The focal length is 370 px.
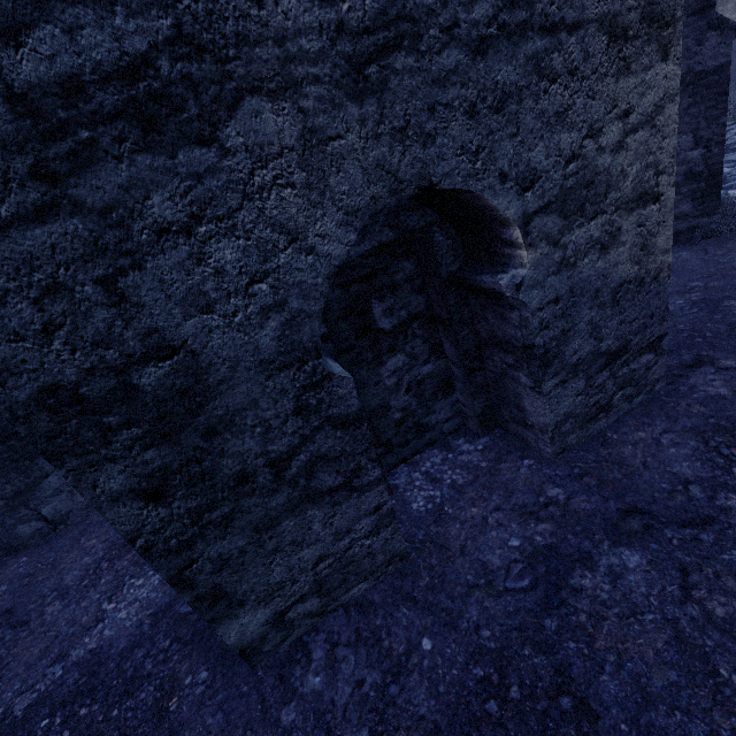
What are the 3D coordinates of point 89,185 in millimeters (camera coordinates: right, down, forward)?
(-862, -564, 1138)

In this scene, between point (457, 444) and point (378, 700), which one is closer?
point (378, 700)

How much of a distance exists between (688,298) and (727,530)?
2.87 m

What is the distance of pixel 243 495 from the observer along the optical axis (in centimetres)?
169

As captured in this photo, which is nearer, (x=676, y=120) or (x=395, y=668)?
(x=395, y=668)

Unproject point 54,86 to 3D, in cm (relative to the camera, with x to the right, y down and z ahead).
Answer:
(-89, -80, 104)

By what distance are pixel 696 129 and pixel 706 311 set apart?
2444 millimetres

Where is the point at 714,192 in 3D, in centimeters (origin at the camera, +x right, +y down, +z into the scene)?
(431, -218, 457)

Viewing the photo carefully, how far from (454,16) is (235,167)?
1036 mm

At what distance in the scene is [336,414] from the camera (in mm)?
1757

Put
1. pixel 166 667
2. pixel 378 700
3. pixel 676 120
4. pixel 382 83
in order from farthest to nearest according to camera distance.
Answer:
pixel 166 667 > pixel 676 120 > pixel 378 700 > pixel 382 83

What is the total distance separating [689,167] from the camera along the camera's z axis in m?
4.50

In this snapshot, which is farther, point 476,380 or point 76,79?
point 476,380

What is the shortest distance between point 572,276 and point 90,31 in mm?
2262

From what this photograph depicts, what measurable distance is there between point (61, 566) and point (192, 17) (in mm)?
4207

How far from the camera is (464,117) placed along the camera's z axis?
1553 millimetres

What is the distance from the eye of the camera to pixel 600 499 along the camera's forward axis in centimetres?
226

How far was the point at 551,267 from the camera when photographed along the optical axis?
79.4 inches

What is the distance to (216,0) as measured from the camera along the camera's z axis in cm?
112

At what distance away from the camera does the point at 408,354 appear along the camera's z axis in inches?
108

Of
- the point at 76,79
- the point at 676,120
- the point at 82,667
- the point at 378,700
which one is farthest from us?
the point at 82,667

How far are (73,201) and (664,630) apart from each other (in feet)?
9.33

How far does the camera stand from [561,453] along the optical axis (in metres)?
2.61
